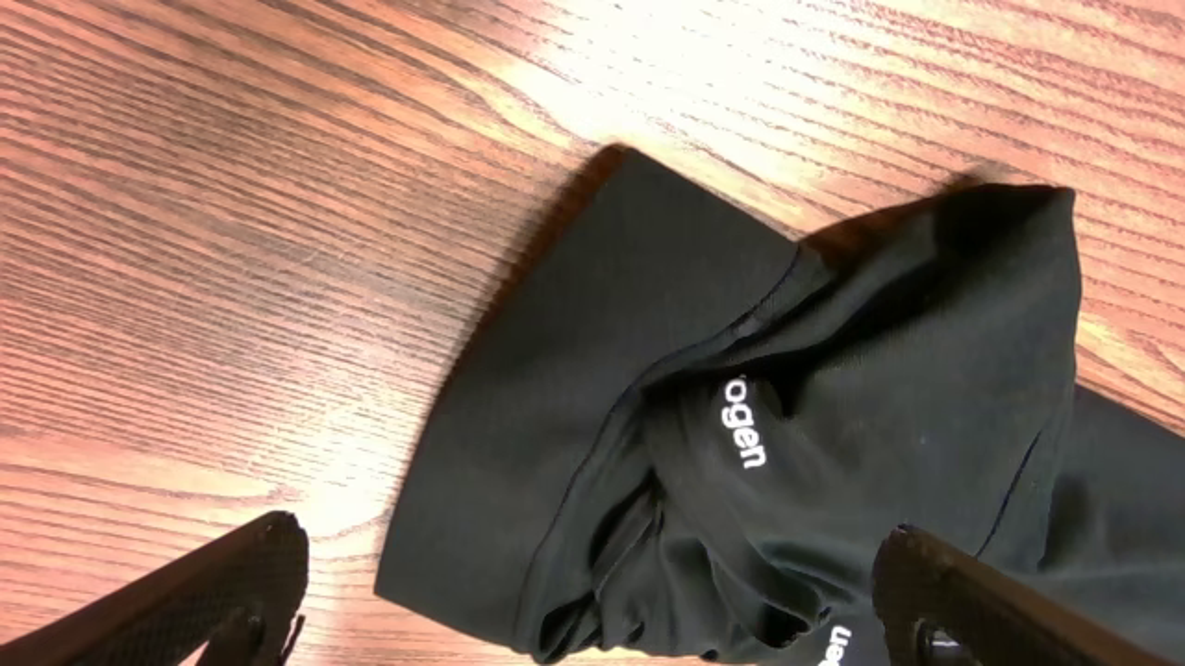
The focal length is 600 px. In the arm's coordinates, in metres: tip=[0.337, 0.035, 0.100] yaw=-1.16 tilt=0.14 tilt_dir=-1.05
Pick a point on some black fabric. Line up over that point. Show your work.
Black fabric: at (723, 404)
Where the gripper would land: (547, 302)
Gap right in the image ≈ 0.052 m
Gap up in the image ≈ -0.027 m
Image right, in the arm's axes = (cos(yaw), sin(yaw)) = (cos(-1.16), sin(-1.16)) = (0.399, -0.917)
Image up, in the arm's axes = (-sin(yaw), cos(yaw)) = (0.917, 0.399)
Move = gap right · image right + gap up · image up = 0.052 · (0.399, -0.917) + (-0.027) · (0.917, 0.399) = (-0.004, -0.058) m
New position = tip + move = (0.337, 0.035) + (-0.004, -0.058) = (0.333, -0.023) m
Length of the move = √((-0.004)² + (-0.058)²) = 0.058 m
Lined up to begin with (within 0.02 m)? 0.058 ≥ 0.02, so no
